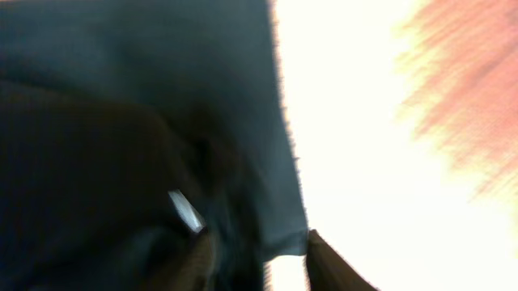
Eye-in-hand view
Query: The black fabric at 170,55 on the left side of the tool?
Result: Yep
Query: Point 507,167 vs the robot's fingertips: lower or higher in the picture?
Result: Higher
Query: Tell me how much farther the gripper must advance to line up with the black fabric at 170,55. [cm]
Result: 8.1 centimetres
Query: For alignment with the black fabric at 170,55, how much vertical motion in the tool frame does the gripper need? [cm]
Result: 5.4 centimetres up
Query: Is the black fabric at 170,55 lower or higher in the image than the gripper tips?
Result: Higher
